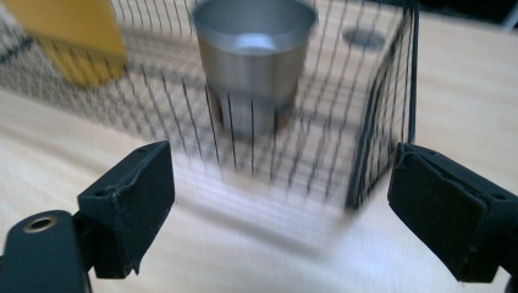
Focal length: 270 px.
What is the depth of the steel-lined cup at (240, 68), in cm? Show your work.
Real size ~ 6.9 cm
Edges: (204, 68), (302, 68)
Size in pixels = 302 - 204 = 98 px
Depth = focal length * real size / size in pixels = 270 * 6.9 / 98 = 19.0 cm
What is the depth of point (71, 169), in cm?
19.7
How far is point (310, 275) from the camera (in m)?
0.155
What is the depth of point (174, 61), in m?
0.275
